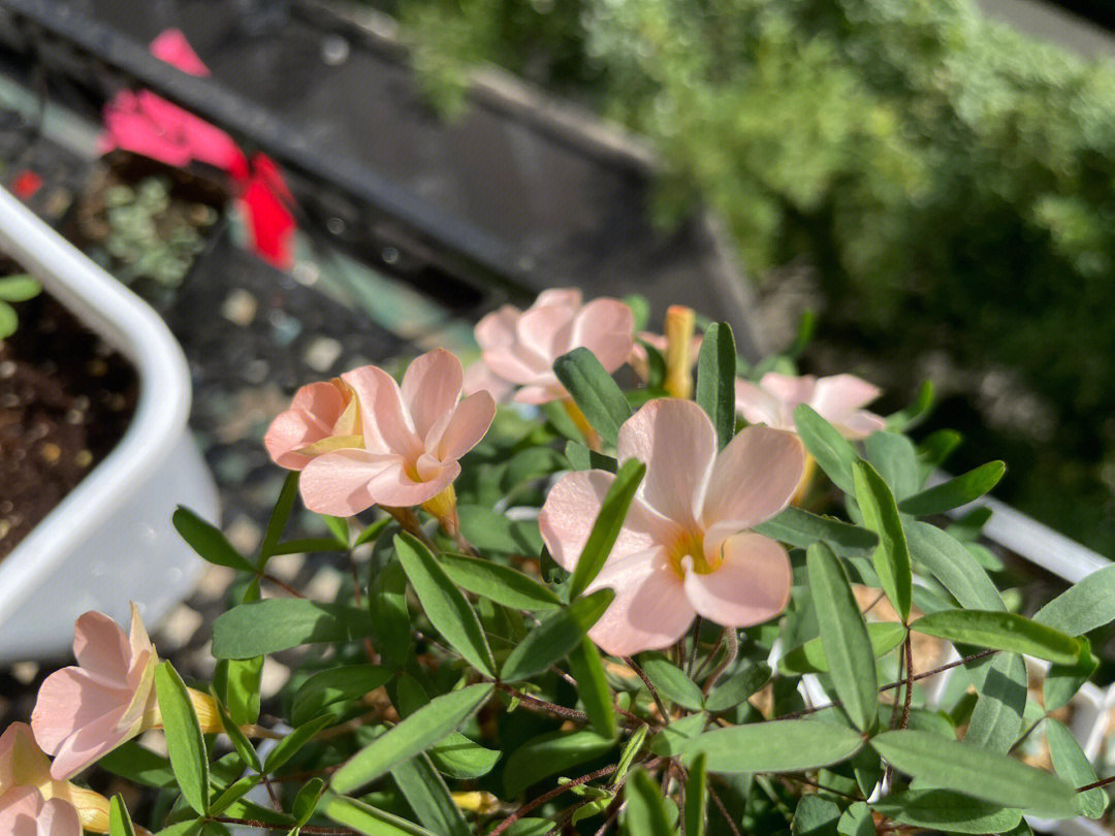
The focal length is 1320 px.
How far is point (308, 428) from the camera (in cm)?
18.7
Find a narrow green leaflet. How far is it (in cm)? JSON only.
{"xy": [976, 772], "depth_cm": 15.4}
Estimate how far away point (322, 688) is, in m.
0.187
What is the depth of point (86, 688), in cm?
18.4
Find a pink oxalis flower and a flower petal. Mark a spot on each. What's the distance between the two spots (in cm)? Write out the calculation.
Pink oxalis flower: pixel (683, 527), depth ≈ 17.2 cm
Flower petal: pixel (582, 516), depth ≈ 16.8 cm
Difference in the image plane ≈ 1.3 cm
Depth difference = 17.2 − 16.8 = 0.4 cm
Total distance = √(difference in the image plane² + depth difference²) = √(1.3² + 0.4²) = 1.4 cm
